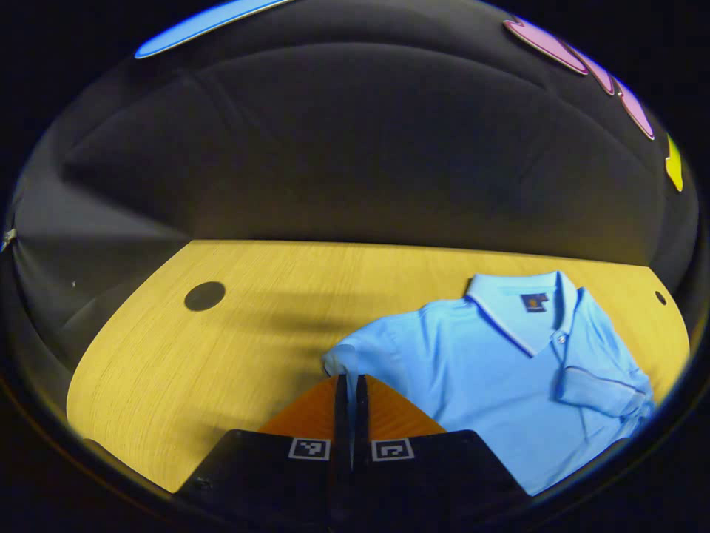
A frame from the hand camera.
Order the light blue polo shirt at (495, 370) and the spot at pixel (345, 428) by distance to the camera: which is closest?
spot at pixel (345, 428)

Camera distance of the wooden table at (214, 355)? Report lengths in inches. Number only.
6.7

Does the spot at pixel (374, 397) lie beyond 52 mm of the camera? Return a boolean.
True

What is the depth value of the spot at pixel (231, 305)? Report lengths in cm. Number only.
22.0

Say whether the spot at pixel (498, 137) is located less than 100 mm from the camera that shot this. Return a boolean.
False

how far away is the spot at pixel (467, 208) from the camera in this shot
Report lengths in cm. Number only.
22.9

